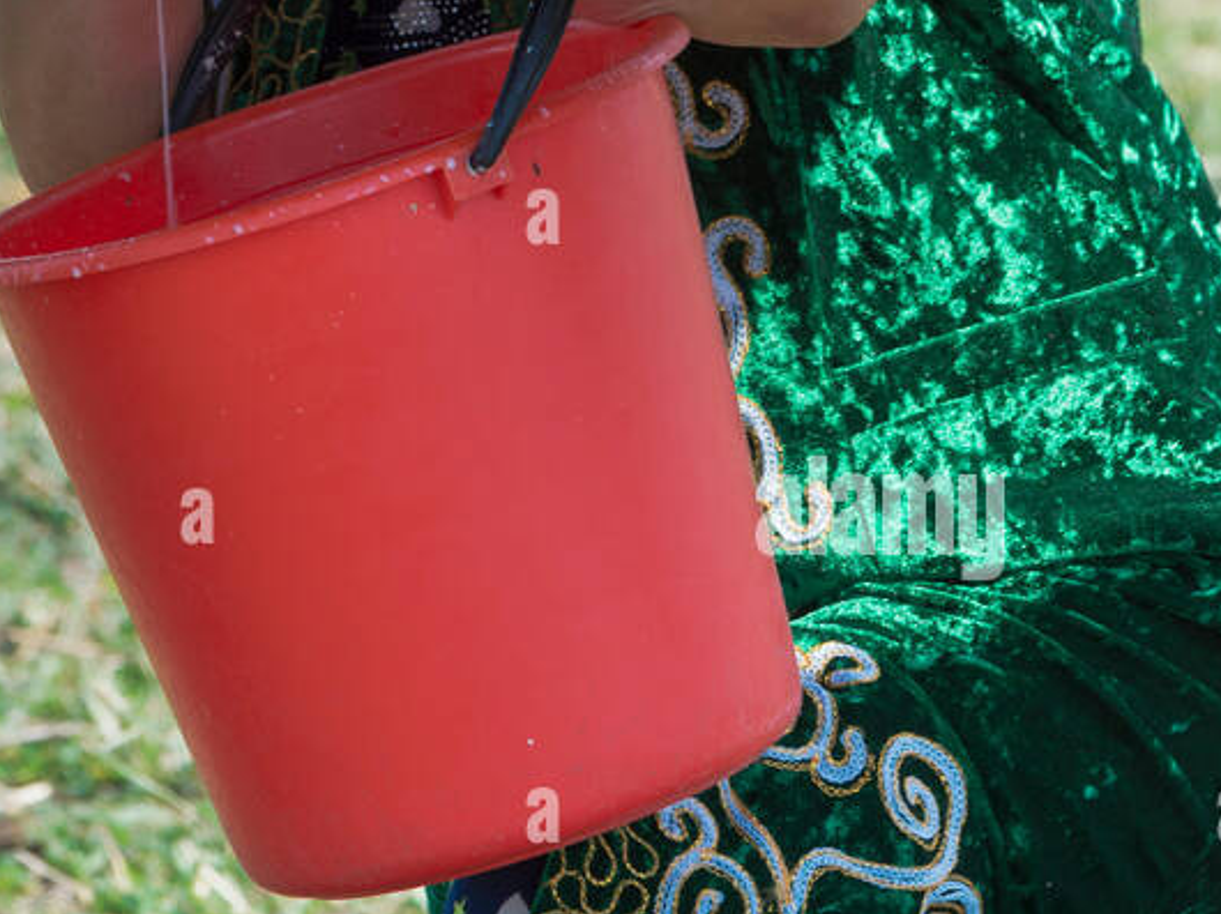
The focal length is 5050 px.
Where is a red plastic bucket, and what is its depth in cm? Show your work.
Pixel: (418, 454)
Edge pixels: (282, 102), (551, 839)
Span in the image = sqrt((551 - 282)^2 + (839 - 102)^2) = 785 px
Physical span ≈ 27.0 cm
Distance = focal length * physical span / span in the image = 5050 * 27.0 / 785 = 173.7 cm
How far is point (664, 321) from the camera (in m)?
1.758
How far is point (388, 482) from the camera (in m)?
1.719
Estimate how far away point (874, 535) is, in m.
1.951
